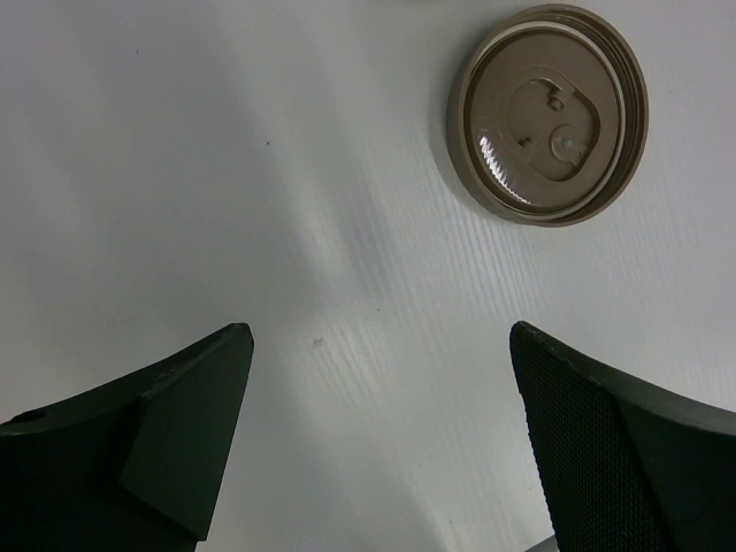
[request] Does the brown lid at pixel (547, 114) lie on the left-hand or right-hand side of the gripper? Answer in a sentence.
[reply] Horizontally, the brown lid at pixel (547, 114) is offset from the gripper to the right.
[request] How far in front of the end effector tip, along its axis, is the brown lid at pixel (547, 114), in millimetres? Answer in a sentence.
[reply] Along the tool axis, the brown lid at pixel (547, 114) sits beyond the tool tip by 152 mm.
